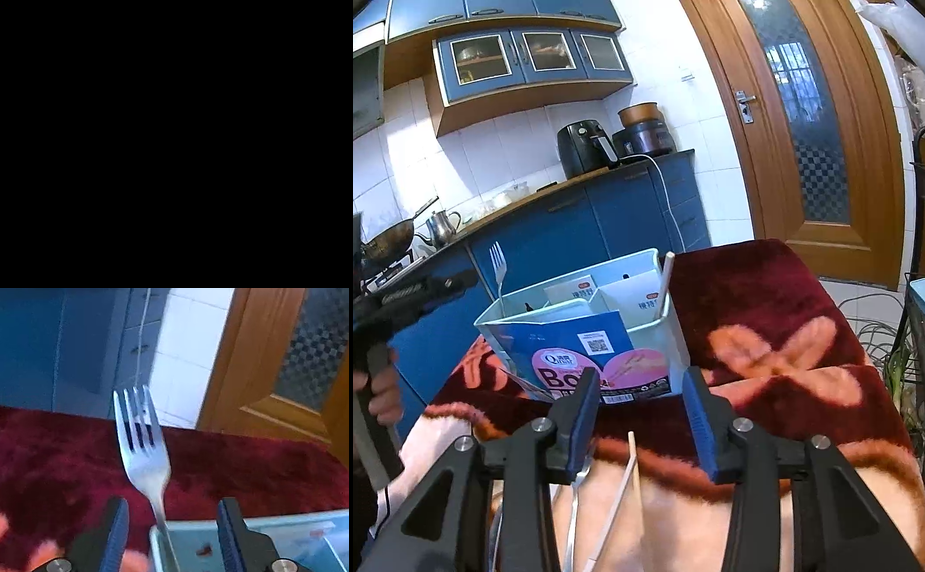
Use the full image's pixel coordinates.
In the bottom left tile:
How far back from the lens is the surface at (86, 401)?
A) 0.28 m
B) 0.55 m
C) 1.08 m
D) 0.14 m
C

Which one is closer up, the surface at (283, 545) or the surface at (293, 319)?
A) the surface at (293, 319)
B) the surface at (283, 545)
B

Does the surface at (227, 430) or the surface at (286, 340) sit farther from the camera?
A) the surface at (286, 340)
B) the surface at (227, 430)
B

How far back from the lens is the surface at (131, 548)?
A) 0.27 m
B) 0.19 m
A

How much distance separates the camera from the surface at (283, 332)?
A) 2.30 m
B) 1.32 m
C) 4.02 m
B

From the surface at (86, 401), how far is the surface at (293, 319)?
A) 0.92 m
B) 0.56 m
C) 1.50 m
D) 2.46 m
A

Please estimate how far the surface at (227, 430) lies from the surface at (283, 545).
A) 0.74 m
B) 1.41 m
B

